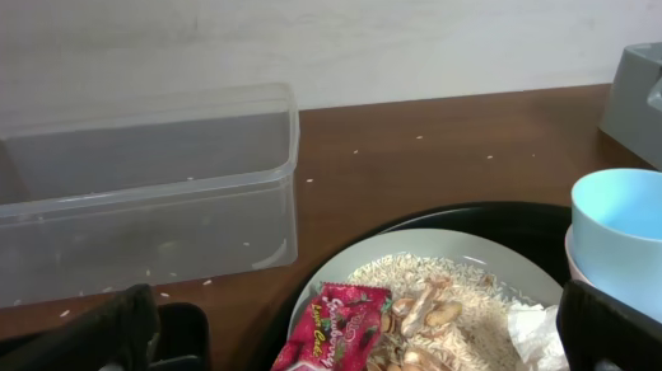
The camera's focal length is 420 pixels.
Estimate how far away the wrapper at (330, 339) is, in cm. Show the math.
True span ≈ 4.8 cm
Opposite edges: (298, 321), (367, 360)
Span in pixels = √((367 - 298)² + (360 - 321)²) = 79 px
Depth = focal length · true span / span in pixels = 420 · 4.8 / 79 = 25.5 cm
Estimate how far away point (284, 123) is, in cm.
43.7
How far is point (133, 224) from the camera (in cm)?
28.4
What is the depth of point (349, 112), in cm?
60.0
